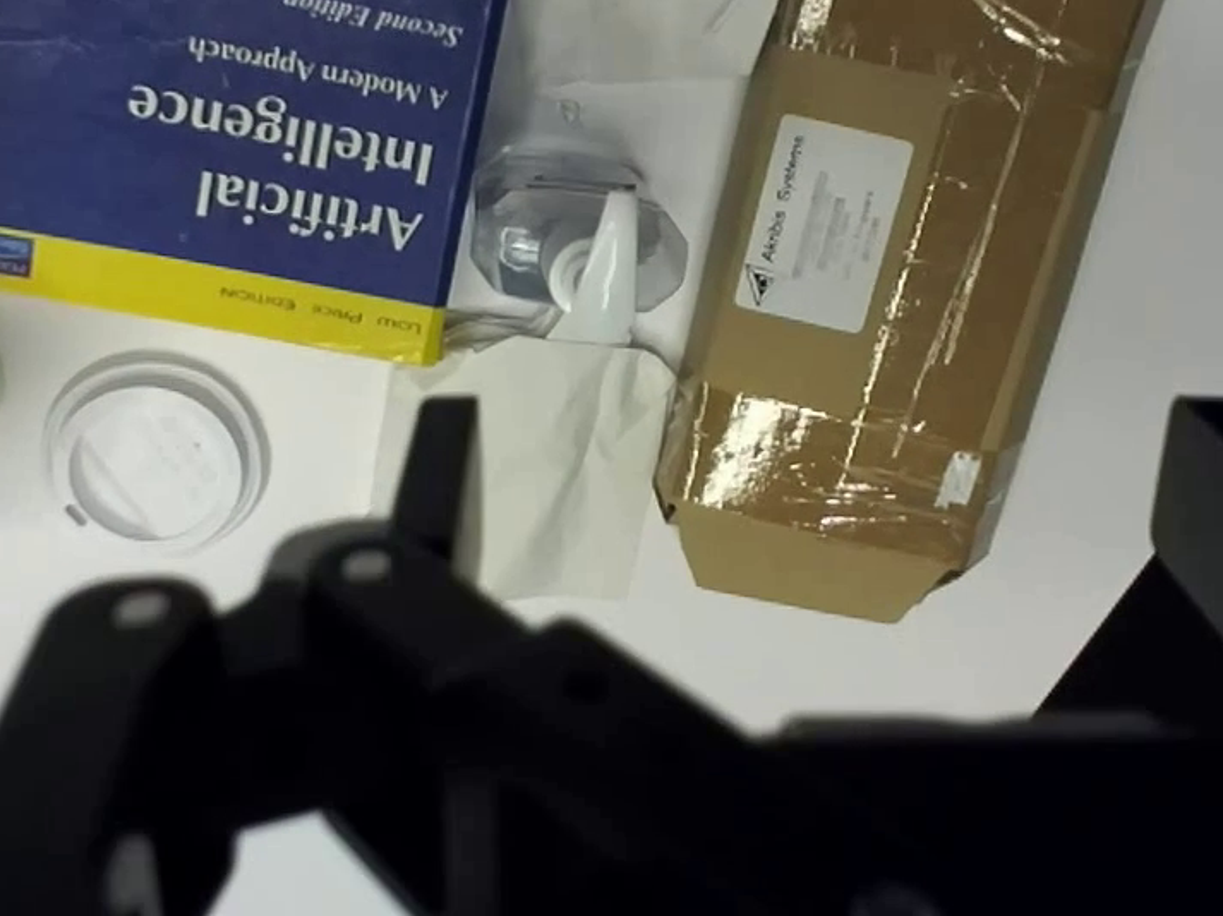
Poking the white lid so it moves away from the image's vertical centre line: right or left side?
right
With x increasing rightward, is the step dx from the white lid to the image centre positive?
yes
